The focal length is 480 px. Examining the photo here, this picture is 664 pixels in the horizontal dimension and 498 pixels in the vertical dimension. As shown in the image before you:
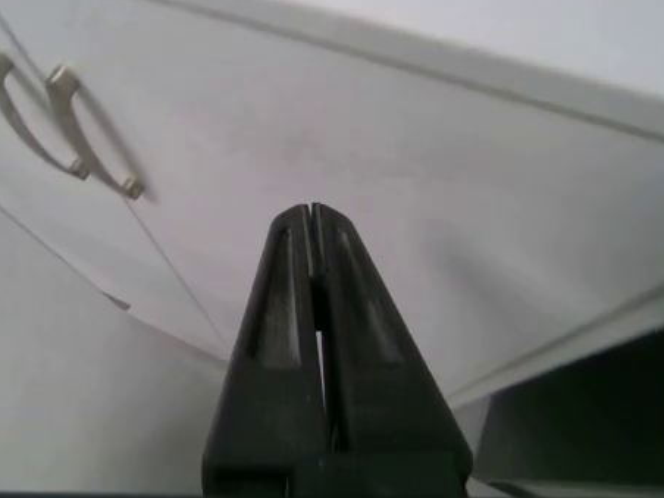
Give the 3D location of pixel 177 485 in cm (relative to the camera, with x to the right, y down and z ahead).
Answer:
(-28.4, 43.4, 85.3)

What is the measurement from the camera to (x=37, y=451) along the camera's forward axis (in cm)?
87.7

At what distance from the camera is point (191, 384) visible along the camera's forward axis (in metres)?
0.898

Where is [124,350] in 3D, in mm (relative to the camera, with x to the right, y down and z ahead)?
(-415, 203, 921)

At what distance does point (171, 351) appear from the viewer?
92.0cm

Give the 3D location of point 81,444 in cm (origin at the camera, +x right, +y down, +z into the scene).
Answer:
(-48.5, 37.9, 88.1)

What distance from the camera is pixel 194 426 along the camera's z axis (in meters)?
0.884

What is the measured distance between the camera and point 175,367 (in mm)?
908

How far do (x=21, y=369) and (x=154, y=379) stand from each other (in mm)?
291

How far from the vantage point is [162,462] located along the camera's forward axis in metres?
0.871

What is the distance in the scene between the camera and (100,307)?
3.124ft

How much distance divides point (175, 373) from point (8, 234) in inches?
20.87

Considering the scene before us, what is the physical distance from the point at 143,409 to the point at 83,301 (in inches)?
10.21

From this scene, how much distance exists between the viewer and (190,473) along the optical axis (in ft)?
2.811

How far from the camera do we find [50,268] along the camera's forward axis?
3.230 feet
